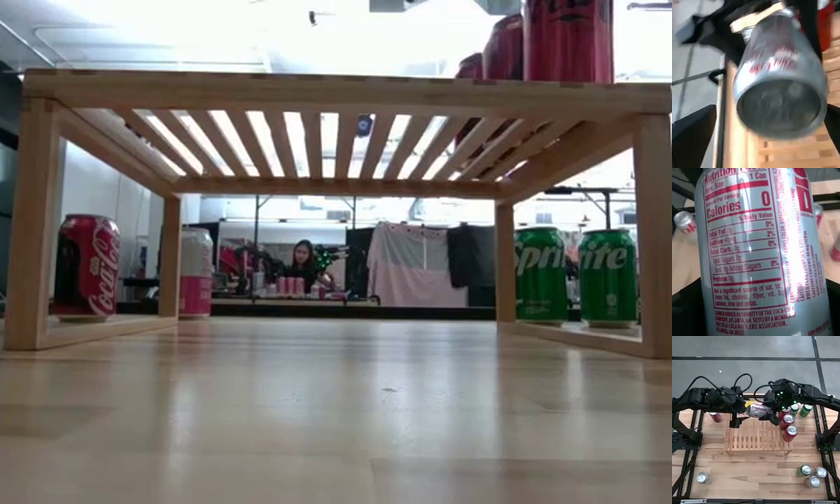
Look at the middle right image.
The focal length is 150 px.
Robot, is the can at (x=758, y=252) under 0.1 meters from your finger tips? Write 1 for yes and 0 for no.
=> 1
